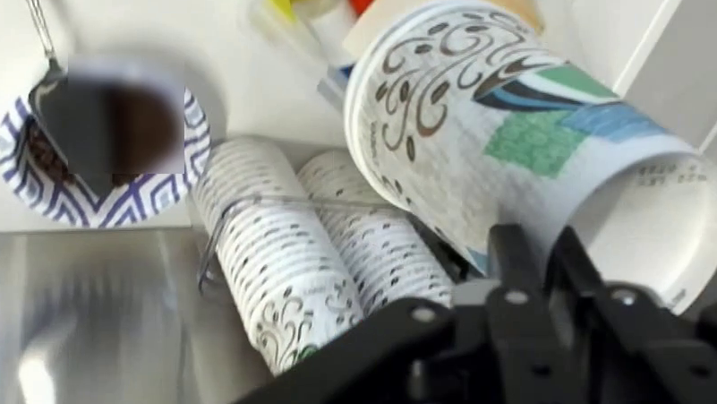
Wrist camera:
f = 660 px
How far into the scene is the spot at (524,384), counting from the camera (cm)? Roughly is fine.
9 cm.
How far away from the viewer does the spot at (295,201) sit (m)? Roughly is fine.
Close to 0.55 m.
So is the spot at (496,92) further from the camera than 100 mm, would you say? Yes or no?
Yes
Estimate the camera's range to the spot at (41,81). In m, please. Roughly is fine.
Estimated at 0.47 m.
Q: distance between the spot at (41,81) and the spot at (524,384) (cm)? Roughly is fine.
The distance is about 47 cm.
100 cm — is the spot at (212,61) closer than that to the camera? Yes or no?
Yes
